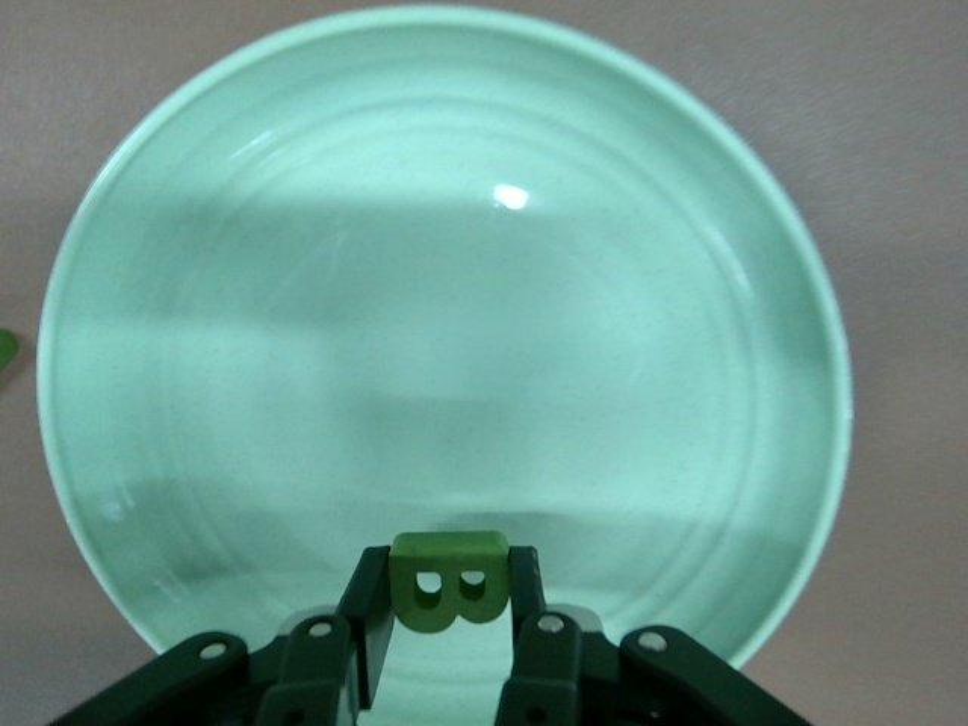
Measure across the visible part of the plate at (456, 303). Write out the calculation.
Physical span ≈ 18.6 cm
Opposite edges: (42, 322), (846, 343)
Span in pixels = √((846 − 42)² + (343 − 322)²) = 804 px
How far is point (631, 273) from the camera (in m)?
0.149
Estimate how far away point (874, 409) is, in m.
0.160
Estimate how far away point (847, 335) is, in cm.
15.5
